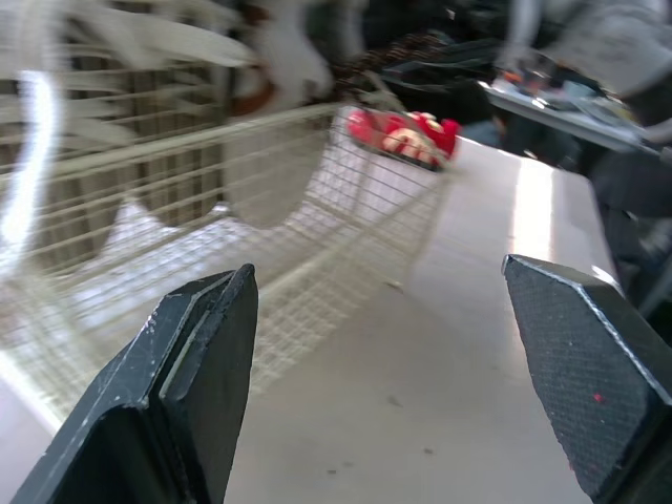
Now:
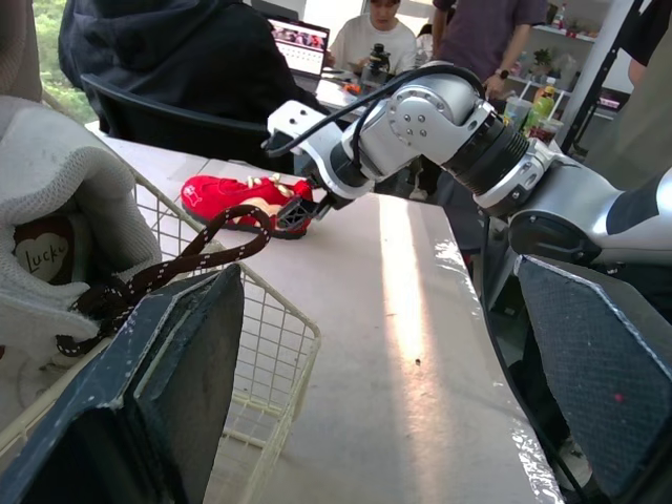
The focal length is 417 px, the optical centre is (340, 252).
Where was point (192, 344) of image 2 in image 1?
on the gripper
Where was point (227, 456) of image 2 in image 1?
[361, 279]
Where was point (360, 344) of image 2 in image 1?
[480, 249]
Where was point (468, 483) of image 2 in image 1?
hidden
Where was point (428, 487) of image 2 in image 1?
[519, 344]
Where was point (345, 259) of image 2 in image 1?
[479, 195]
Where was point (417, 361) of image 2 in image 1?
hidden
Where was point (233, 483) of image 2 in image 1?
[363, 293]
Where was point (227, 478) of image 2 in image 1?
[359, 289]
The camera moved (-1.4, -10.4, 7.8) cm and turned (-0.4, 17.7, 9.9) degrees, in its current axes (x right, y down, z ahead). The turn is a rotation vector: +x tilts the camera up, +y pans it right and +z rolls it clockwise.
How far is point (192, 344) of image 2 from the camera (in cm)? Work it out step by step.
Same point in image 1: it moves with the camera, so can't triangulate
Depth by eye ≈ 6.6 cm
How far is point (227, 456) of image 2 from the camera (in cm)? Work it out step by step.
Same point in image 1: (361, 279)
Lens distortion: small
With the camera's turn undone = (361, 279) rotated by (0.4, -17.7, -9.9) degrees = (235, 284)
Shift in y = 284 - 456 = -172 px
Pixels from centre = 284 - 252 = 32 px
Depth = (focal length × move down - pixels from centre × move ahead) / shift = (417 × (-10.4) - 32 × 7.8) / (-172) = (-4336.8 - 249.6) / (-172) = -4586.4 / (-172) = 26.7 cm
